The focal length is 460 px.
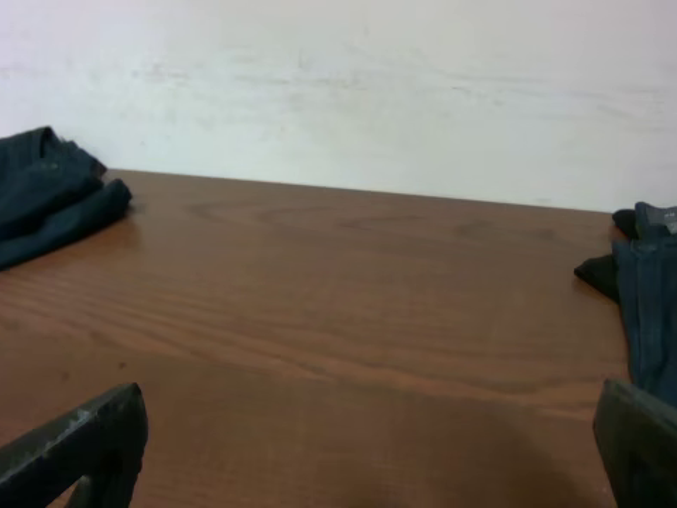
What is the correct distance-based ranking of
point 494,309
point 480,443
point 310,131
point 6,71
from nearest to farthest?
point 480,443 < point 494,309 < point 310,131 < point 6,71

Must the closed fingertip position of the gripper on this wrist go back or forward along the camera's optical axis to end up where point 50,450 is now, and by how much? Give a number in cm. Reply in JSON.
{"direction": "back", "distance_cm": 2.2}

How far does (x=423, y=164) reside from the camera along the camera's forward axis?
59.6 cm

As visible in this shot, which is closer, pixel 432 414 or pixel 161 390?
pixel 432 414

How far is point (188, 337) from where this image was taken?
0.380 metres

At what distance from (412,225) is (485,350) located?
22.1cm

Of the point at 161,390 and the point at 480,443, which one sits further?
the point at 161,390

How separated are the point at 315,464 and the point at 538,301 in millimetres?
252

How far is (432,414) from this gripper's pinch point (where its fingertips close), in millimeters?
230

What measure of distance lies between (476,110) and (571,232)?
186 mm

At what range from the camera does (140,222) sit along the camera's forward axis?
0.564 m

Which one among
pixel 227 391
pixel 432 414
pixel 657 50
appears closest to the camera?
pixel 432 414

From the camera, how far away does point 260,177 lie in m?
0.664

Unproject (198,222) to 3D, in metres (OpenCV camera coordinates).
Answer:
(-0.168, -0.038, 0.562)

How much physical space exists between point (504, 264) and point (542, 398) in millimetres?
180

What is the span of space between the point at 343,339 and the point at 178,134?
0.442 metres

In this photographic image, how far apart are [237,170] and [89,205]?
7.96 inches

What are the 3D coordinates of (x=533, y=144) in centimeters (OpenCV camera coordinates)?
(24.2, -13.5, 55.0)

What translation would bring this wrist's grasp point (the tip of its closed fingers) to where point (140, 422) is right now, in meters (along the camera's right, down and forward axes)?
(-0.047, 0.001, 0.003)

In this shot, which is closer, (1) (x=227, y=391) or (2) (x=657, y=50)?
(1) (x=227, y=391)

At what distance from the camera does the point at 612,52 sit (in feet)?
1.586

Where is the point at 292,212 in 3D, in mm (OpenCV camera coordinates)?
(-56, -53, 581)

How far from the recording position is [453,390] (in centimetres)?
32.3

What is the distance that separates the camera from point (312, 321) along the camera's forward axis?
394 mm

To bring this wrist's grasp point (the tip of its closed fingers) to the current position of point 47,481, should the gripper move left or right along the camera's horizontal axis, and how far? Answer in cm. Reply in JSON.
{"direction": "left", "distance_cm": 5.0}

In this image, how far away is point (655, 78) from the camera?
48.4 centimetres

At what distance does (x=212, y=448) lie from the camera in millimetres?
289
